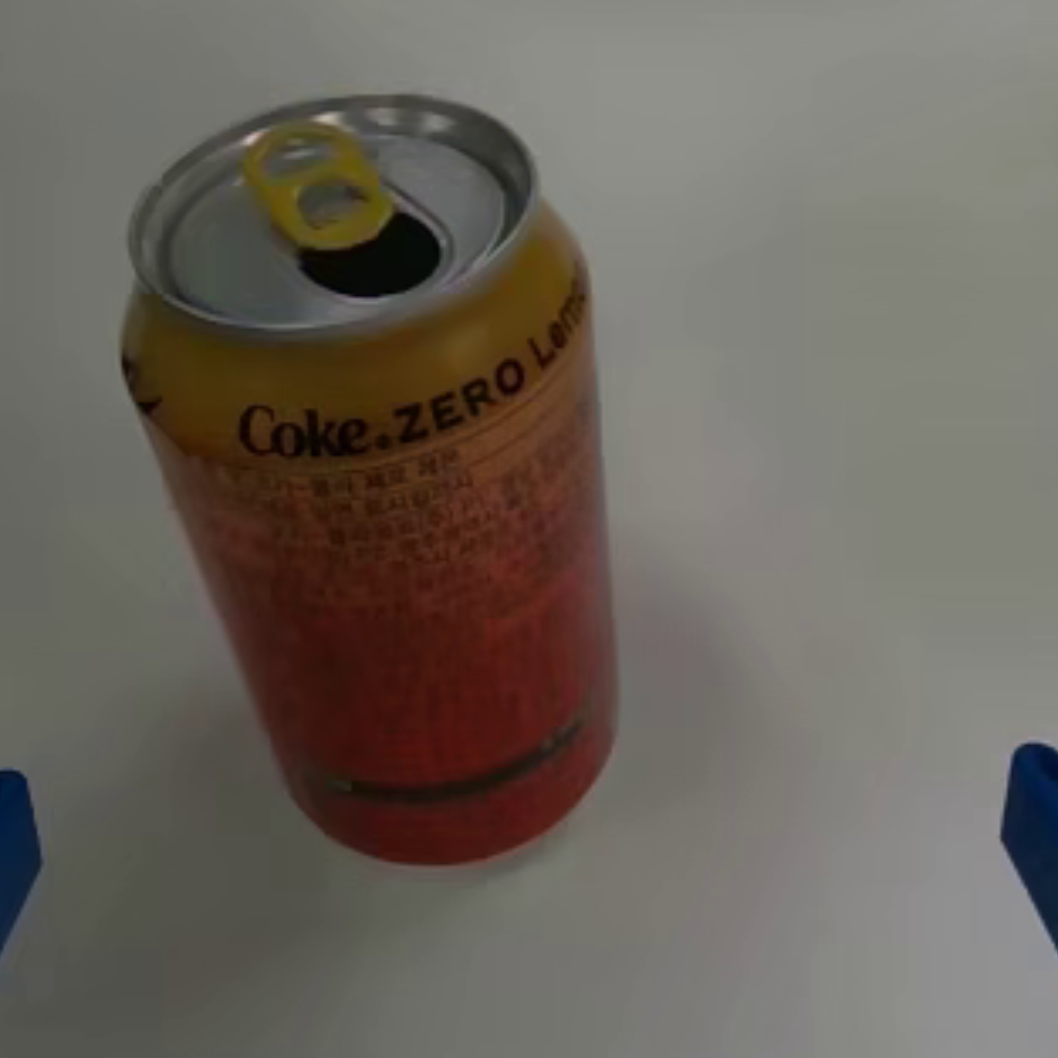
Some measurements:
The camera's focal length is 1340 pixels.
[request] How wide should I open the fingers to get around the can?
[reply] 2.4 inches
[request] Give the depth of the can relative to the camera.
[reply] That's 6.4 inches.
